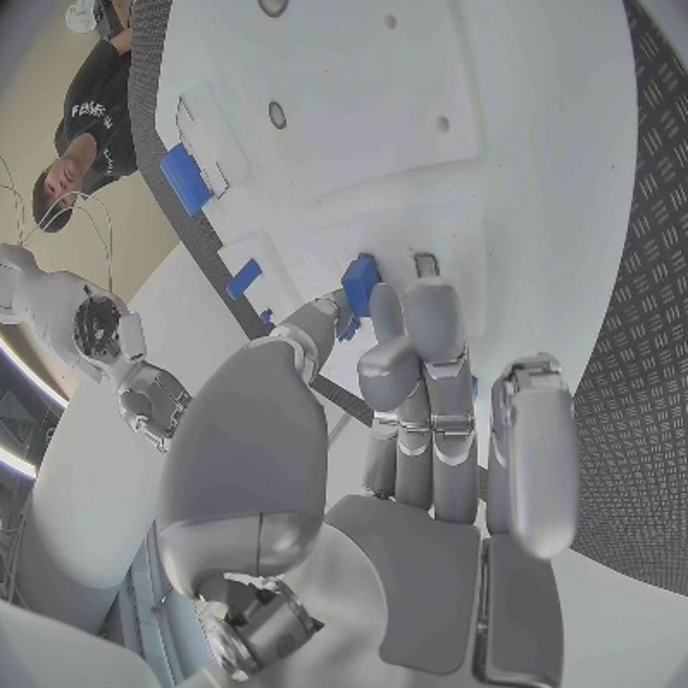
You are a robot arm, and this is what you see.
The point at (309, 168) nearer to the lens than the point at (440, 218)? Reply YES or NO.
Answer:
NO
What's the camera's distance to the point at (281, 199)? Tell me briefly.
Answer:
Maybe 0.151m.
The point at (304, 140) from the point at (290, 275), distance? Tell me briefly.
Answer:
Around 0.122m, point to point.
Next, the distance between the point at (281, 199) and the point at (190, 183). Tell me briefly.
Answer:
It comes to 0.127m.
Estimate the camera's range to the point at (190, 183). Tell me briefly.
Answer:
Roughly 0.190m from the viewpoint.
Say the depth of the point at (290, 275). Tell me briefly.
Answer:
Close to 0.214m.
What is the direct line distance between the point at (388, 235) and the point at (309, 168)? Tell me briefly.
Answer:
Close to 0.050m.
